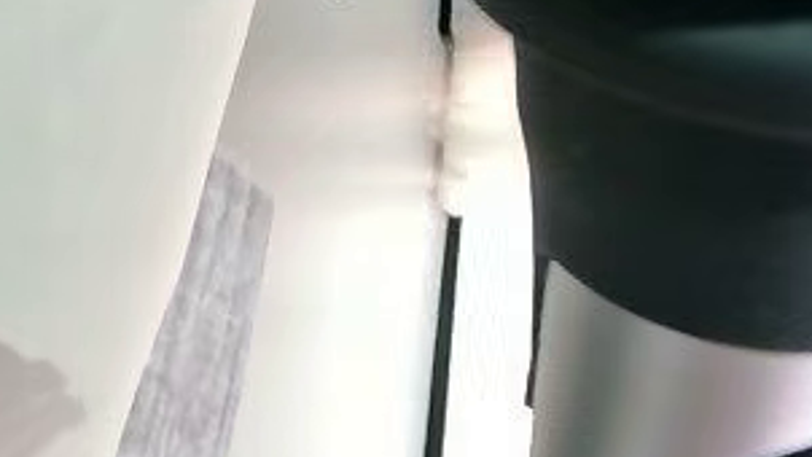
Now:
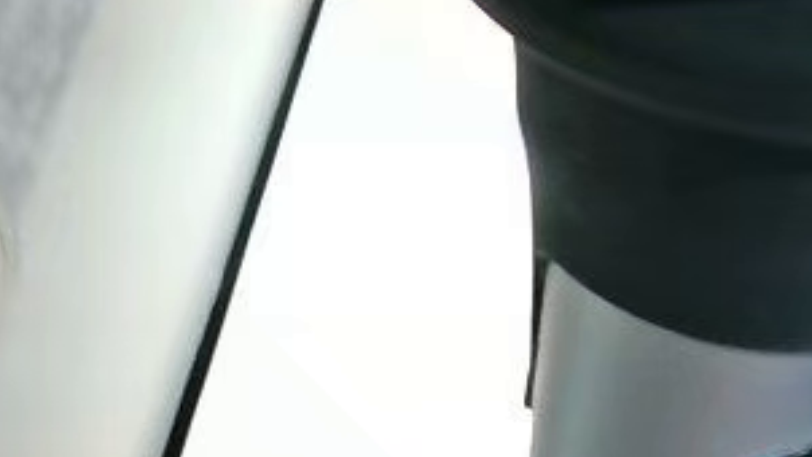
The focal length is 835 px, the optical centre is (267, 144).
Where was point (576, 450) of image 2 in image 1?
on the gripper
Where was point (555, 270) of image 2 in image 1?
on the gripper
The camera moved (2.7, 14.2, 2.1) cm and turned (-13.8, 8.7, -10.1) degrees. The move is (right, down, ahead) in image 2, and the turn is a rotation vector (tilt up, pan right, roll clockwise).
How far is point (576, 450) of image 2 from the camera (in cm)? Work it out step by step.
Same point in image 1: it moves with the camera, so can't triangulate
Estimated depth ~ 8.7 cm
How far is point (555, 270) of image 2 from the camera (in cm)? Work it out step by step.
Same point in image 1: it moves with the camera, so can't triangulate
Estimated depth ~ 8.0 cm
